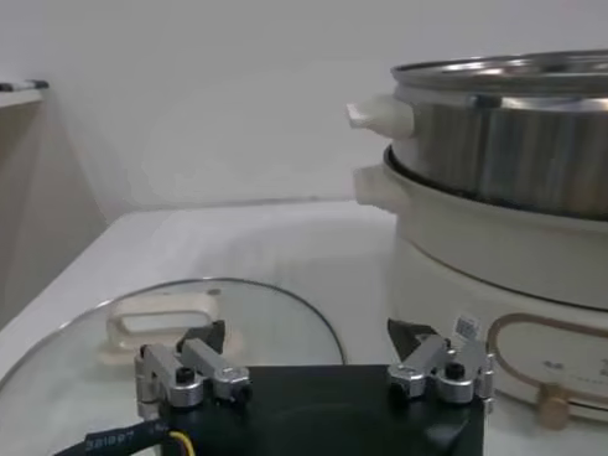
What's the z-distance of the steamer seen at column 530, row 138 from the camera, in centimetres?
22.0

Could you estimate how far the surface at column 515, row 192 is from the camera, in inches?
9.3

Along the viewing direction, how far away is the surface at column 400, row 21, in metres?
0.588

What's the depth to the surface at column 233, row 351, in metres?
0.355

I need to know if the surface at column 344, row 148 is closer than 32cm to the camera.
No

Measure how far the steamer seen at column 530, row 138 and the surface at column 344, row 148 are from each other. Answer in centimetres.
45.1

